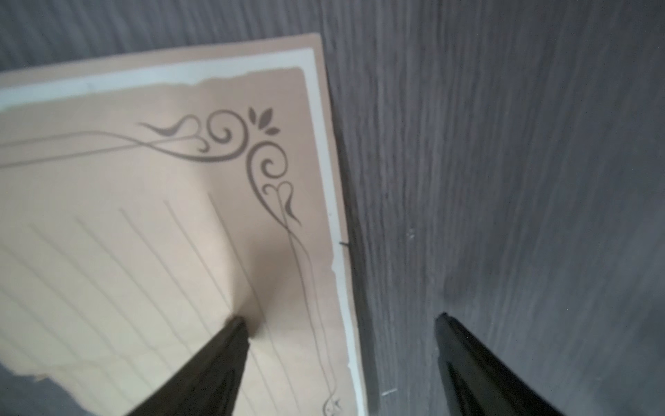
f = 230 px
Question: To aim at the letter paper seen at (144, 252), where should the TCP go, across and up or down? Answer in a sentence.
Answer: The offset is 6 cm left and 4 cm up.

